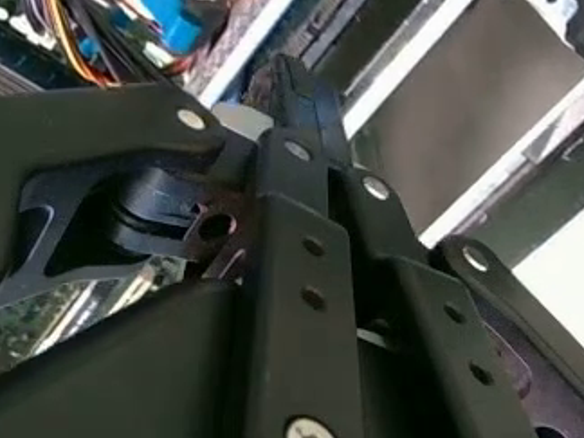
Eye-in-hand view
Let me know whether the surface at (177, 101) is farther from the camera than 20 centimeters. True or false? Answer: False
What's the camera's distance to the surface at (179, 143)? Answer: 10.9 centimeters
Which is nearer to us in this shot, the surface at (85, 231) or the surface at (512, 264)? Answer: The surface at (85, 231)
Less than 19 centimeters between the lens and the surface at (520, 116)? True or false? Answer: False
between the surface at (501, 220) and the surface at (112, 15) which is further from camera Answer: The surface at (112, 15)
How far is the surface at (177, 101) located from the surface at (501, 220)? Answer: 12.7 centimeters
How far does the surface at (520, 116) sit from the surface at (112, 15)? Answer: 17.0 centimeters
